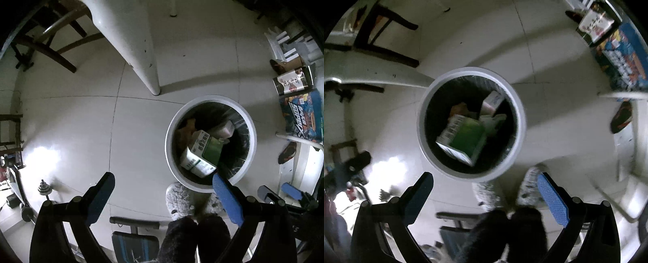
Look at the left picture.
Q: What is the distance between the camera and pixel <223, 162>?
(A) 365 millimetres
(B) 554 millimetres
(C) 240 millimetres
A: (A) 365 millimetres
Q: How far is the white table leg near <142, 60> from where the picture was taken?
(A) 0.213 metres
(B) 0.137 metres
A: (A) 0.213 metres
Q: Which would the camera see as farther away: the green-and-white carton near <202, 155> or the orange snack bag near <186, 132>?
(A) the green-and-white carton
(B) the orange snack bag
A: (B) the orange snack bag
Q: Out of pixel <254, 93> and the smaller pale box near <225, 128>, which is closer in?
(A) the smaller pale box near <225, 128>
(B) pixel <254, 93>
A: (A) the smaller pale box near <225, 128>
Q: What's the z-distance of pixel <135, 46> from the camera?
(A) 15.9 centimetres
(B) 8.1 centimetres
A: (A) 15.9 centimetres
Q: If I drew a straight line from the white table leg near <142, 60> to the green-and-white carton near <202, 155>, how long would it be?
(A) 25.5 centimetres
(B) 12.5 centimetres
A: (A) 25.5 centimetres
